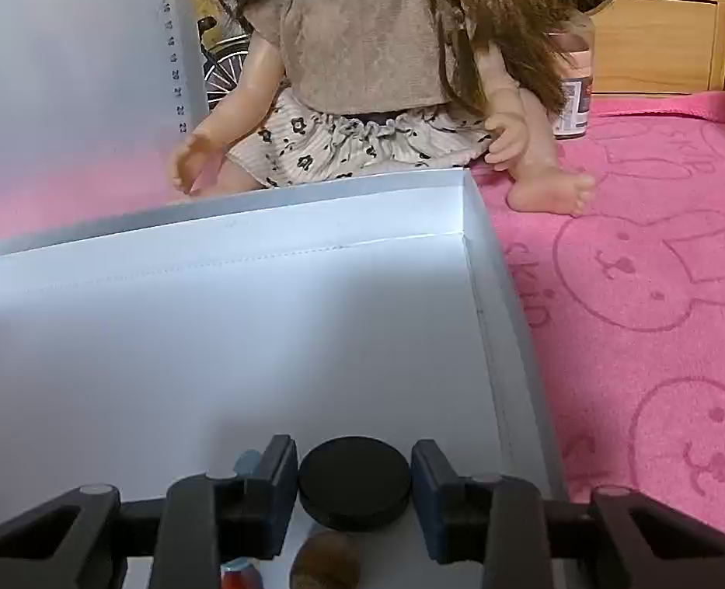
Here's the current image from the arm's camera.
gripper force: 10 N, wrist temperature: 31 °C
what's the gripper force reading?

the gripper force is 10 N.

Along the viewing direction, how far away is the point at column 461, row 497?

I'd estimate 0.096 meters.

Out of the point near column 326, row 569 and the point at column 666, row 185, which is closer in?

Should be the point near column 326, row 569.

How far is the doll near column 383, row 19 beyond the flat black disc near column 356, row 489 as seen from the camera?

By about 0.099 meters.

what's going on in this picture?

a gripper is at a black disc over a pale box with a few small things in it, and a long-haired doll sits behind it on a pink cloth.

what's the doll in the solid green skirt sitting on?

the doll's bottoms aren't solid green, they're white with a dark flower print, and it's sitting on a pink cloth.

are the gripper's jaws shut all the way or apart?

they're apart, with a round object between them.

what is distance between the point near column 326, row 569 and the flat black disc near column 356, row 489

They're about 0.028 meters apart.

